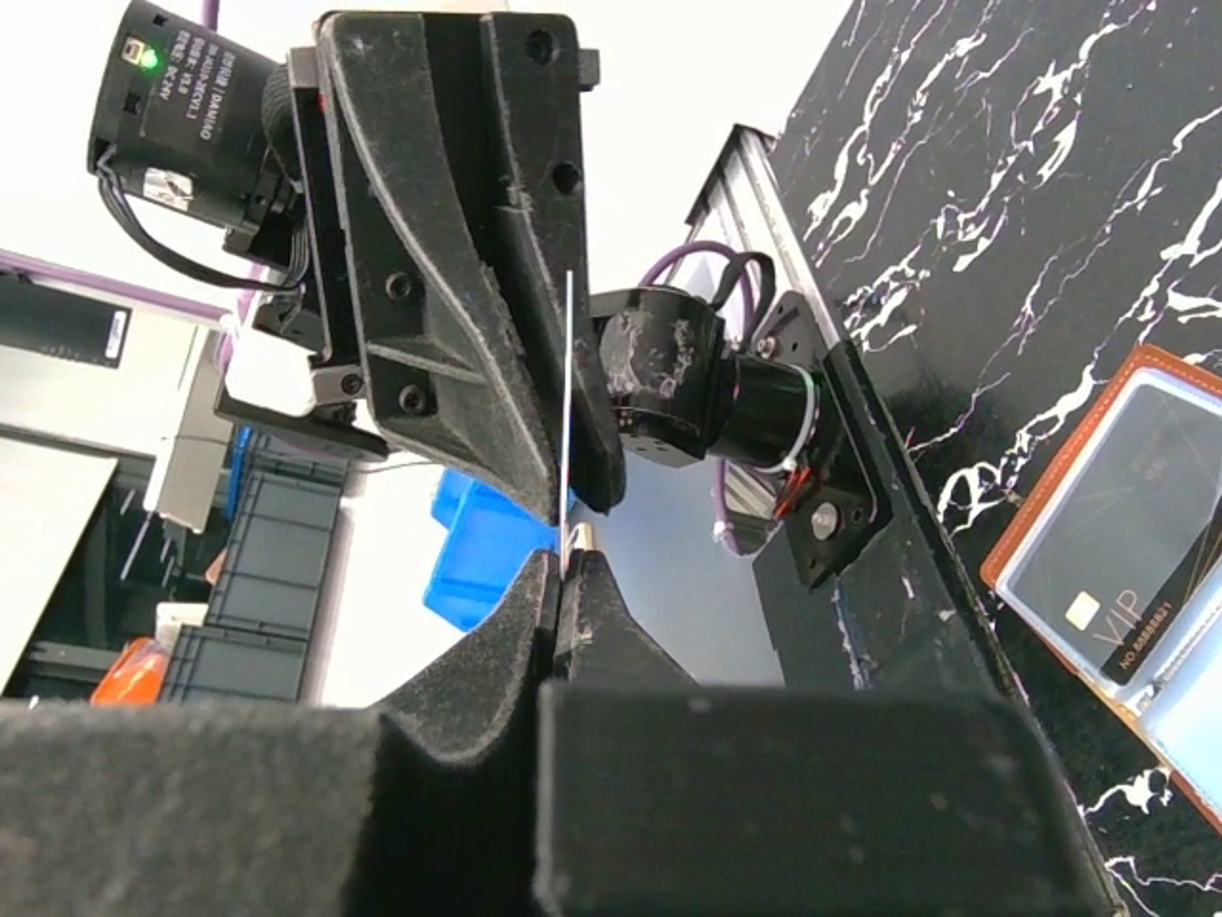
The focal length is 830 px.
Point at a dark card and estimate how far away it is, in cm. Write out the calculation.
Pixel: (1177, 476)
Endpoints: (1060, 633), (1218, 417)
Apparent span = √((1218 - 1060)² + (633 - 417)²) = 268 px
Real span ≈ 8.4 cm
Distance = focal length · real span / apparent span = 830 · 8.4 / 268 = 26.0 cm
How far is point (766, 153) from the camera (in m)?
0.637
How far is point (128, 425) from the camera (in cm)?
306.4
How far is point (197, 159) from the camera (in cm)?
24.8
